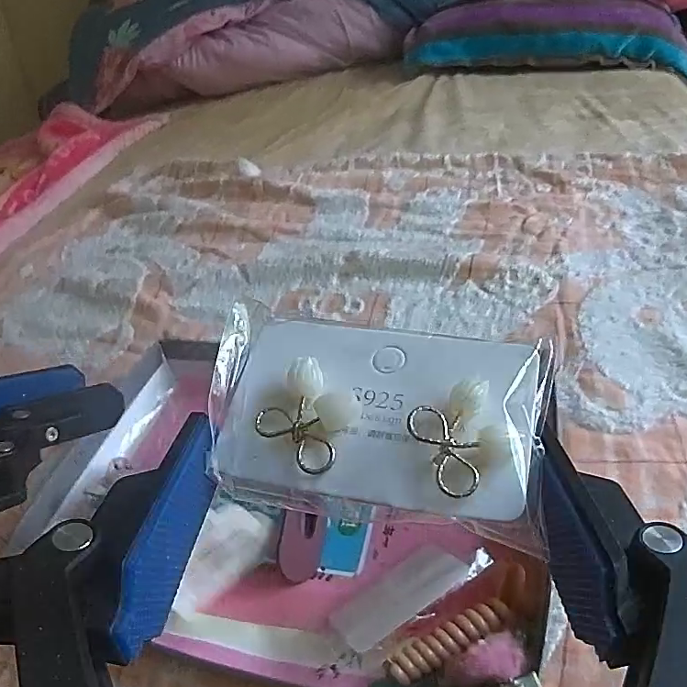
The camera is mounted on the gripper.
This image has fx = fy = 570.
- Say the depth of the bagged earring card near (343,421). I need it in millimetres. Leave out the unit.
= 115
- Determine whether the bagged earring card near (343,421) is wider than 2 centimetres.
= Yes
